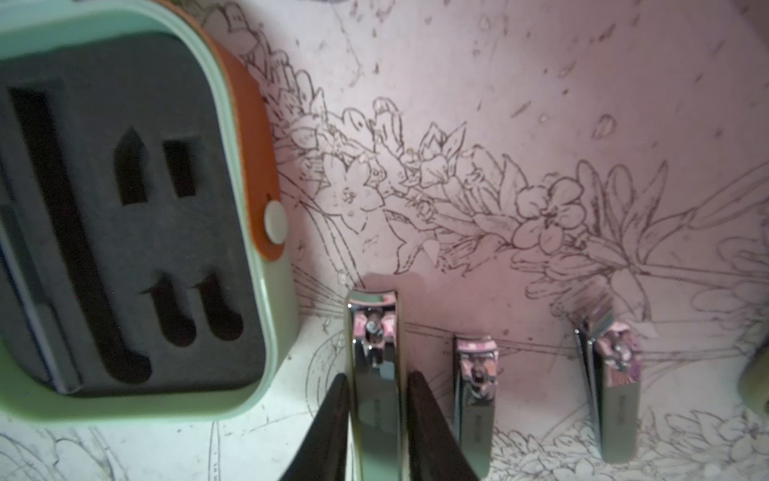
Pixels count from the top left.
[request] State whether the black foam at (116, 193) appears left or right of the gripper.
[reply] left
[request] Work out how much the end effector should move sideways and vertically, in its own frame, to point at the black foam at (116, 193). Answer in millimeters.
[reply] 74 to the left; 64 up
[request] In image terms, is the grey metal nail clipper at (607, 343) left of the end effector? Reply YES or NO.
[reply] NO.
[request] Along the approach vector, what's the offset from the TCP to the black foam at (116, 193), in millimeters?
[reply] 9
